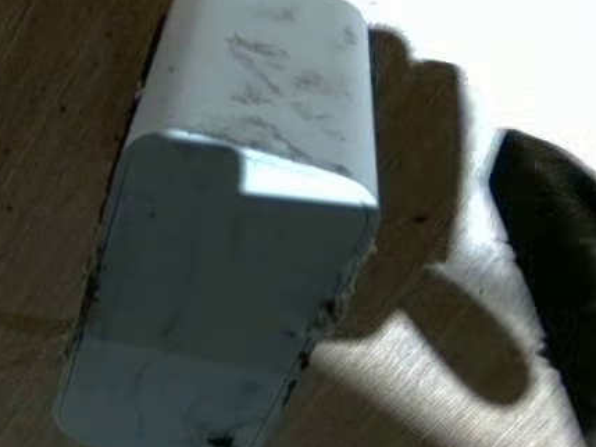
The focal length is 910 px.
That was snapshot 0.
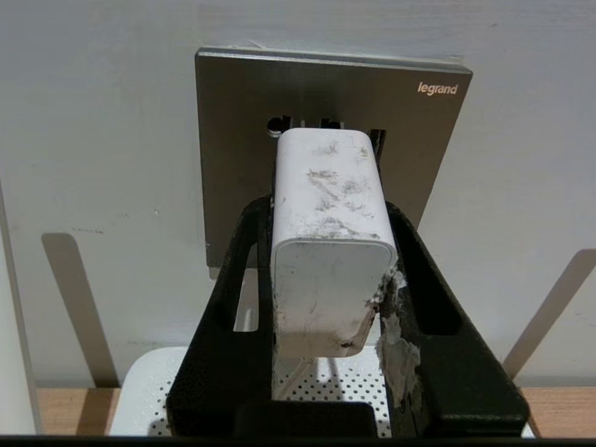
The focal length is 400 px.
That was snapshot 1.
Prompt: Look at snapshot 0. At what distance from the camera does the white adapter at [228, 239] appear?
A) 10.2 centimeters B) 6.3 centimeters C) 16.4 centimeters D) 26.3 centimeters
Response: A

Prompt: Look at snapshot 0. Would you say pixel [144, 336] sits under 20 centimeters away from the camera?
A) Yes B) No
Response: A

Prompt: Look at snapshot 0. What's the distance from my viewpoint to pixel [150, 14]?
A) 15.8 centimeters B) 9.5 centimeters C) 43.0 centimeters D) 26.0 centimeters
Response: A

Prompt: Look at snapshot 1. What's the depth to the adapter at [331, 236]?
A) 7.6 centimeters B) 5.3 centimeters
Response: A

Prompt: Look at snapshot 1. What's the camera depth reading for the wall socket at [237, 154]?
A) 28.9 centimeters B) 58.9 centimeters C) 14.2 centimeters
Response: C

